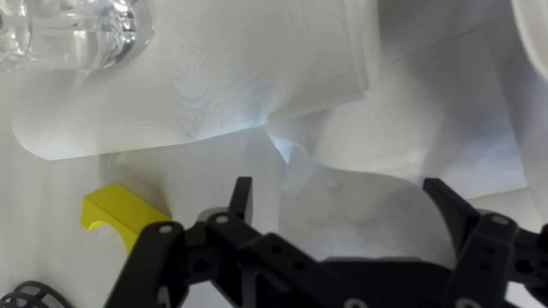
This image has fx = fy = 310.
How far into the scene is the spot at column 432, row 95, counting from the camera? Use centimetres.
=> 15.5 cm
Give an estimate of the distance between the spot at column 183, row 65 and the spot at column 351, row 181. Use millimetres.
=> 125 mm
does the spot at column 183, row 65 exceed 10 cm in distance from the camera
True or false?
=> true
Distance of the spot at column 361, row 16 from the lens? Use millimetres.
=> 138 mm
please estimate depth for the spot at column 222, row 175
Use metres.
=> 0.218 m
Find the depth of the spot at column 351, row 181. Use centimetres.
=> 18.2 cm
